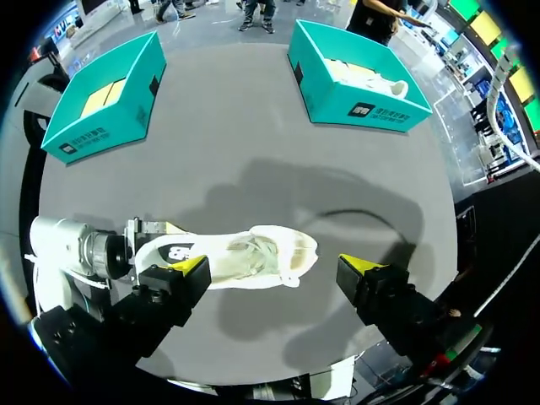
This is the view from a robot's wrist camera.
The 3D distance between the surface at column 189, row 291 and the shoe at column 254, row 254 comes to 17 centimetres.
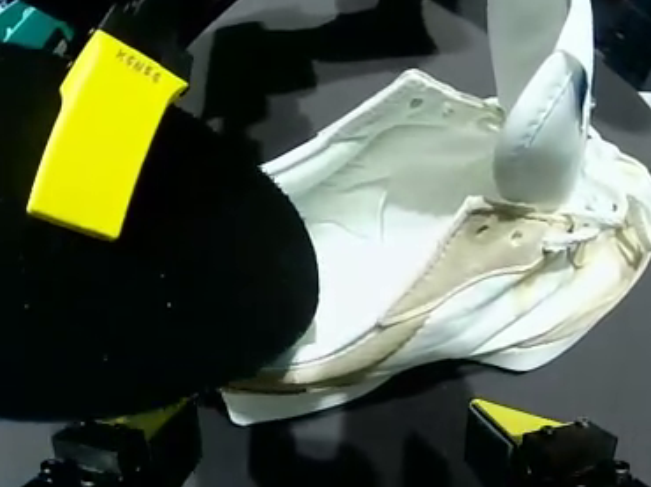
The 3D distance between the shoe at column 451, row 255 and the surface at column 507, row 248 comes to 2 centimetres.
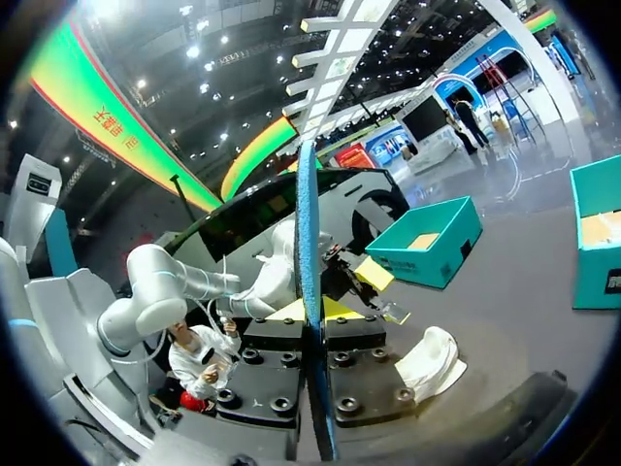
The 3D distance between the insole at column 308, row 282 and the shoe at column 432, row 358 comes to 31 centimetres.
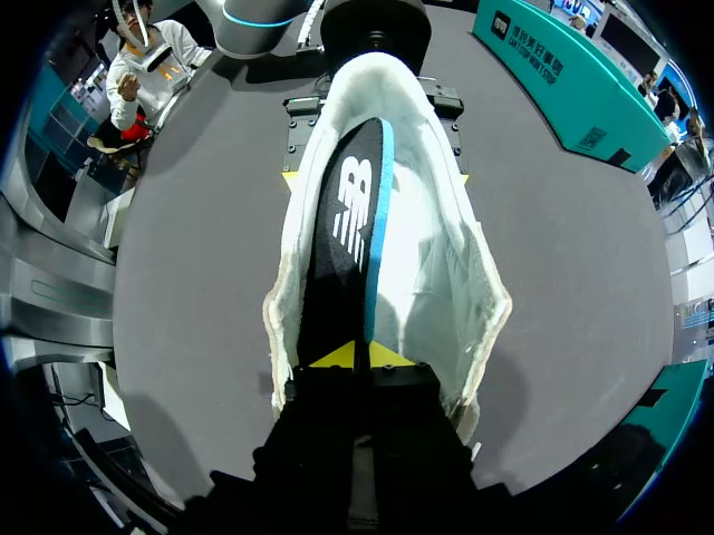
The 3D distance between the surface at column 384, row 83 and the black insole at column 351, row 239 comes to 8 centimetres.
